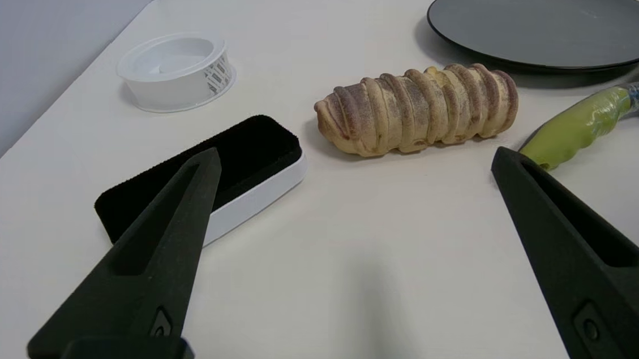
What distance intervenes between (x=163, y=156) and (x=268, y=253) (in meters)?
0.137

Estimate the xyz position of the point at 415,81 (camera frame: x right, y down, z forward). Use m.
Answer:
(0.068, -0.069, 0.254)

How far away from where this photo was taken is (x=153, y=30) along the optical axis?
19.86 inches

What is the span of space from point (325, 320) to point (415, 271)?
0.055 meters

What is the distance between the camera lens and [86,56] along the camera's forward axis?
446 millimetres

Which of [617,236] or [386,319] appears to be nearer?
[617,236]

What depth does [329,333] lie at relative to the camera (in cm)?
17.8

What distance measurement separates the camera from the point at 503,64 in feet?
1.018

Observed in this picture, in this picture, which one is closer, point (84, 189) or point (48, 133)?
point (84, 189)

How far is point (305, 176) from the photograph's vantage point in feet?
0.855

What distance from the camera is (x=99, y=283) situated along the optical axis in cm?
7.2

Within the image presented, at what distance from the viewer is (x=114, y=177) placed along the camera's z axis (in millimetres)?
281

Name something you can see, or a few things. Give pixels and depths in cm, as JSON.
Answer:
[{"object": "bread roll", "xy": [419, 109], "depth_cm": 24.4}]

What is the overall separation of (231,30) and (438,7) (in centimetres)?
25.9

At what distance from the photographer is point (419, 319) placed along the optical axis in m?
0.178

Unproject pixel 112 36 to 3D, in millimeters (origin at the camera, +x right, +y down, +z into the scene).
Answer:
(-277, -192, 495)

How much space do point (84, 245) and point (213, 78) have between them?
181 mm

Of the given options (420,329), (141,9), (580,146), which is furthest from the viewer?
(141,9)
